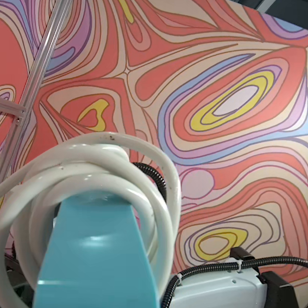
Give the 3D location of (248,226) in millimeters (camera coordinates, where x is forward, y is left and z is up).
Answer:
(794, -257, -198)

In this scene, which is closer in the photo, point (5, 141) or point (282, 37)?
point (5, 141)

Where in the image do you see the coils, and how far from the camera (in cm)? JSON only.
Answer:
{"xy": [100, 176], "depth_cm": 9.8}

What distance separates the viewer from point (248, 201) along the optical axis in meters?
0.792

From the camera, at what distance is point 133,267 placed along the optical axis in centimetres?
6.6

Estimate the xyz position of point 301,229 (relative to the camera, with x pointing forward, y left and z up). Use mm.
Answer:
(805, -390, -200)

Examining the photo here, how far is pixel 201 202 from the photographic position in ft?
2.575

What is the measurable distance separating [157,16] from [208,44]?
0.162 m

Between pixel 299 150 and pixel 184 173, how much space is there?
11.78 inches

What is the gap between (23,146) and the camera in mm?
767

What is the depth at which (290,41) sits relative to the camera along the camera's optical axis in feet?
2.576

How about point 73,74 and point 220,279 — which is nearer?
point 220,279

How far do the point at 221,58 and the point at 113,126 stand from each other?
33.9 cm

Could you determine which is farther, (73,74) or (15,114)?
(73,74)

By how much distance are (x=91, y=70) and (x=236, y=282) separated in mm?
645

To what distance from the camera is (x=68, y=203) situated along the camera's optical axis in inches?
3.68

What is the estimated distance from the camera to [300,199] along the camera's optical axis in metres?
0.802

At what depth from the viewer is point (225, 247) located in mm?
793
